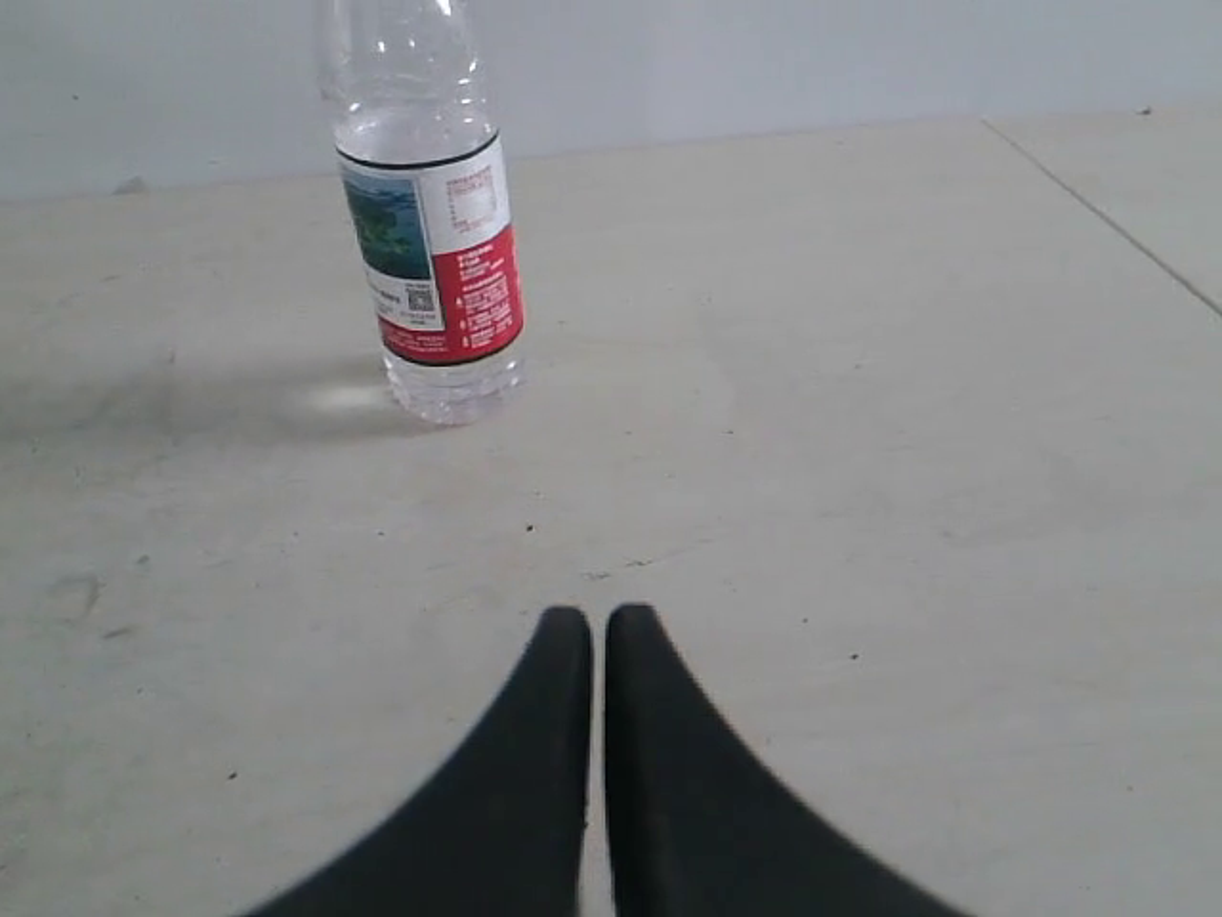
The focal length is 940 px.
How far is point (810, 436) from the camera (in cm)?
40.5
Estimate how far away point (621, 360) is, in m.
0.457
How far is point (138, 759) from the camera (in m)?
0.295
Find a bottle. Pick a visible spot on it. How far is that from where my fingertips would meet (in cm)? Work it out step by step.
Where the fingertips would meet: at (604, 671), depth ≈ 12.0 cm
Bottle: at (401, 77), depth ≈ 33.6 cm
Ahead = object depth - fingertip depth = 33.6 - 12.0 = 21.6 cm
Right of the fingertips ≈ -7.3 cm
Down from the fingertips ≈ -15.4 cm
Straight-line distance = sqrt(ahead^2 + right^2 + down^2) = sqrt(21.6^2 + (-7.3)^2 + (-15.4)^2) = 27.5 cm
